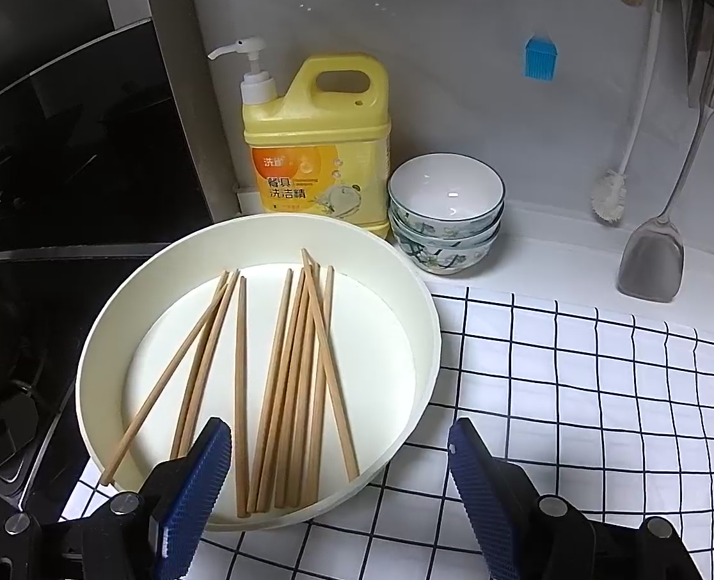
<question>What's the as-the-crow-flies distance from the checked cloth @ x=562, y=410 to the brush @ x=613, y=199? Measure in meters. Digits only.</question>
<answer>0.266</answer>
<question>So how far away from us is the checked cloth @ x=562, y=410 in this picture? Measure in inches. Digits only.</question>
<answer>12.0</answer>
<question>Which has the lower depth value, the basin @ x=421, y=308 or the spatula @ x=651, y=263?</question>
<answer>basin</answer>
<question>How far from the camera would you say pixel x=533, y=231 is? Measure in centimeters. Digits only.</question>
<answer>46.1</answer>
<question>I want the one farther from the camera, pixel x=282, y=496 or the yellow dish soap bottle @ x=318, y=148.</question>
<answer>yellow dish soap bottle @ x=318, y=148</answer>
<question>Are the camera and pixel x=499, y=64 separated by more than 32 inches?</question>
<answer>nope</answer>
